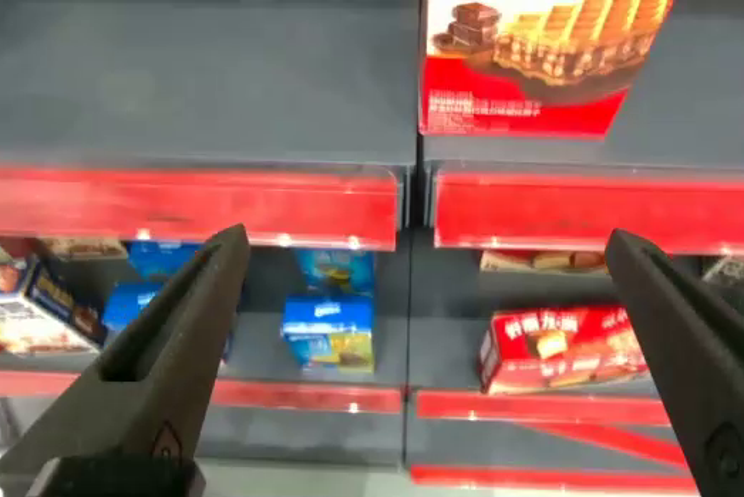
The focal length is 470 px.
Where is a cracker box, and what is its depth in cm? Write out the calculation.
Pixel: (534, 61)
Opposite edges: (423, 68), (639, 68)
Size in pixels = 639 - 423 = 216 px
True size: about 9.5 cm
Depth = focal length * true size / size in pixels = 470 * 9.5 / 216 = 20.7 cm
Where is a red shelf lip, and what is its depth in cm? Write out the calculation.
Pixel: (300, 207)
Opposite edges: (171, 239), (172, 170)
Size in pixels = sqrt((172 - 171)^2 + (239 - 170)^2) = 69 px
True size: about 3.8 cm
Depth = focal length * true size / size in pixels = 470 * 3.8 / 69 = 25.9 cm
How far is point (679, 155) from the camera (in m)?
0.235
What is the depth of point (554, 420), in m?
0.568
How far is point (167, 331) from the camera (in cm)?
8.6
